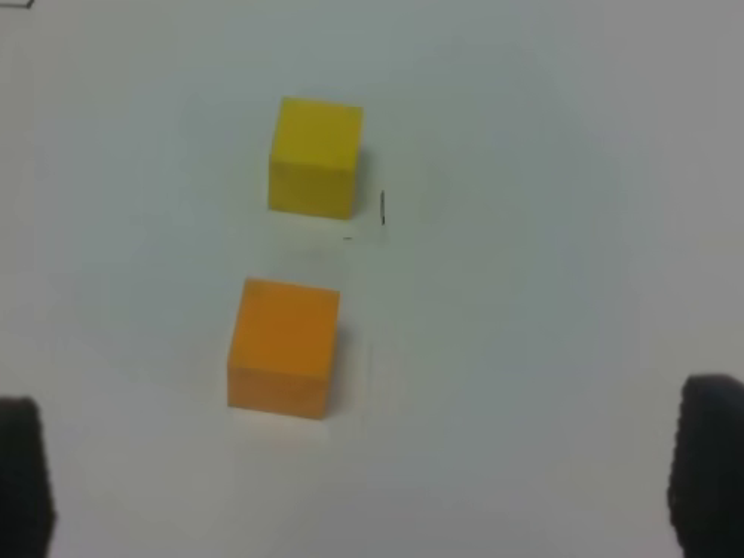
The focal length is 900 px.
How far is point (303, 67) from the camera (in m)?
0.52
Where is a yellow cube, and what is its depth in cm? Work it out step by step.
Pixel: (317, 155)
Opposite edges: (308, 214), (322, 103)
Span in pixels = √((322 - 308)² + (214 - 103)²) = 112 px
Real span ≈ 5.5 cm
Distance = focal length · real span / span in pixels = 900 · 5.5 / 112 = 44.2 cm
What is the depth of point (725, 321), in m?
0.43
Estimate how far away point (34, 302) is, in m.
0.41
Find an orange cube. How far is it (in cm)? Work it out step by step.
Pixel: (284, 346)
Opposite edges: (273, 413), (291, 284)
Span in pixels = √((291 - 273)² + (413 - 284)²) = 130 px
Real span ≈ 5.6 cm
Distance = focal length · real span / span in pixels = 900 · 5.6 / 130 = 38.8 cm
